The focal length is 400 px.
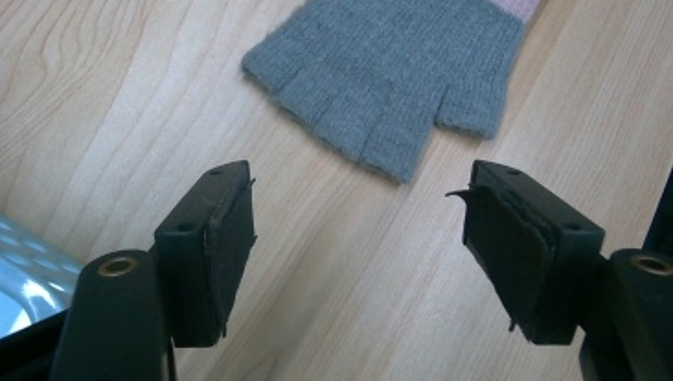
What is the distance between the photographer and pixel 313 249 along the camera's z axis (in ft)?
0.560

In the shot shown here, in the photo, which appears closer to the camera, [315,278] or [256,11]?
[315,278]

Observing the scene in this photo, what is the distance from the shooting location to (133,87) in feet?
0.585

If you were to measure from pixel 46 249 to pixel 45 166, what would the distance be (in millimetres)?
43

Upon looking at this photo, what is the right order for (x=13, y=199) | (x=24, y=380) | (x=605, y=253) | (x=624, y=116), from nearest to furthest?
(x=24, y=380) < (x=13, y=199) < (x=605, y=253) < (x=624, y=116)

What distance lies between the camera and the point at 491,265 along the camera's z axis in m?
0.096

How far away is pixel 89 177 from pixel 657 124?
27.7 centimetres

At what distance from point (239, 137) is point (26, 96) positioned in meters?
0.093

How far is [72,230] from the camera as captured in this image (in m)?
0.160

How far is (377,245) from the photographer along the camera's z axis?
0.175 meters

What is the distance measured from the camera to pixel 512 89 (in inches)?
7.98

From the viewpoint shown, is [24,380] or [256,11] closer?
[24,380]

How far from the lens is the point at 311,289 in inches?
6.56

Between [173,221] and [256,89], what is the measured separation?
0.120 m

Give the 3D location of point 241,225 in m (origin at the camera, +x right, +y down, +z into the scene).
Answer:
(-0.023, 0.008, 0.095)

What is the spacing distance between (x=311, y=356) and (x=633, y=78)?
0.219 metres

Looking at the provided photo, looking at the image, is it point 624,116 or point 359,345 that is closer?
point 359,345

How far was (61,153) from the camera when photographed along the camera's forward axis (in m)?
0.167

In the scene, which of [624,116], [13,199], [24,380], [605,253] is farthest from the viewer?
[624,116]

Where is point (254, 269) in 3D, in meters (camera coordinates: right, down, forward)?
(-0.034, 0.033, 0.166)

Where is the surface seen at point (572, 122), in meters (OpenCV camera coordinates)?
(0.120, -0.034, 0.203)

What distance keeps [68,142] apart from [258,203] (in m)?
0.084

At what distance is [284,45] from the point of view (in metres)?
0.190
